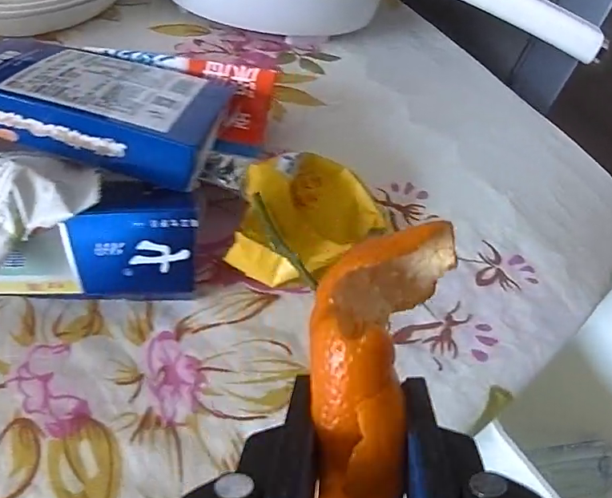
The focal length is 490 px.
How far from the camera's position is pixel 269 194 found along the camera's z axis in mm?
227

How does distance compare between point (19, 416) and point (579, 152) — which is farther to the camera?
point (579, 152)

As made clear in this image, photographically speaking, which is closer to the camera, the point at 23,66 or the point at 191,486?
the point at 191,486

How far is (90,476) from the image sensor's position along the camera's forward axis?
17.6cm

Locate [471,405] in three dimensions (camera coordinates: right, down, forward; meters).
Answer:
(0.081, 0.078, 0.227)

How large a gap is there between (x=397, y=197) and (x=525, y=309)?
0.350ft

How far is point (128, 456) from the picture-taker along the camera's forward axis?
18.6cm

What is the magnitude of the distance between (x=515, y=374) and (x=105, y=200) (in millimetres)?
223

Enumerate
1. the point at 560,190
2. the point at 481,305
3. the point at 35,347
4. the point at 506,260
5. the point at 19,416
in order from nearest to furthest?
1. the point at 19,416
2. the point at 35,347
3. the point at 481,305
4. the point at 506,260
5. the point at 560,190

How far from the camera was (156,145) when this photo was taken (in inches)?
7.93

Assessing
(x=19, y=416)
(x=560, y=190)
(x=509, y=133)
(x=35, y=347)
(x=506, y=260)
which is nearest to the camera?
(x=19, y=416)

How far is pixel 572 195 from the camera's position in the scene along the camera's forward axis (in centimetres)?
35.8

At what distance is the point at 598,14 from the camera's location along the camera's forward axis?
43.3 cm

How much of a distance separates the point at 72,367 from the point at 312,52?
0.320 metres

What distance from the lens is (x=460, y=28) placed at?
623 mm

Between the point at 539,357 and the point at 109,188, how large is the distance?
0.796ft

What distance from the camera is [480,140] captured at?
37.4 centimetres

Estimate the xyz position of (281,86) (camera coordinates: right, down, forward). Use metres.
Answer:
(-0.020, -0.124, 0.362)

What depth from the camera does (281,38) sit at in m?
0.410

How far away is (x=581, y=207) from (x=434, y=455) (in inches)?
13.37

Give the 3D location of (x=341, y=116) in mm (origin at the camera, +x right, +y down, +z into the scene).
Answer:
(25, -97, 353)

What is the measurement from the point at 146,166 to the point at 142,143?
0.034ft
